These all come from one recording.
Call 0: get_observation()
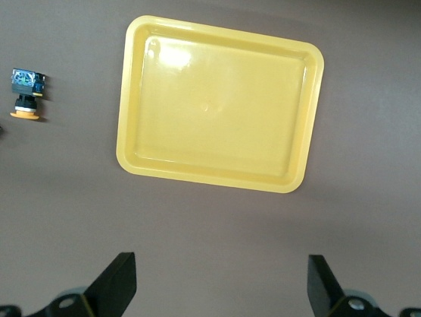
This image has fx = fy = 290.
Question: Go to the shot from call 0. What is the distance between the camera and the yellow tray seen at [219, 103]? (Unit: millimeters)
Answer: Maybe 528 millimetres.

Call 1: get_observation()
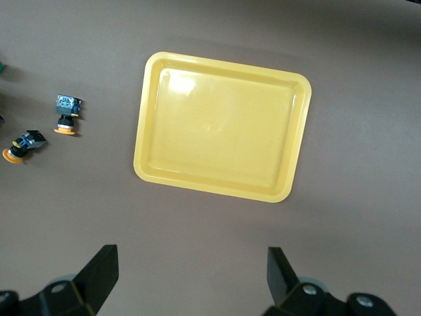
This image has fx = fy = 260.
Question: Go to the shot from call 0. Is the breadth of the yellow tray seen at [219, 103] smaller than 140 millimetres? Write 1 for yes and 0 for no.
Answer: 0

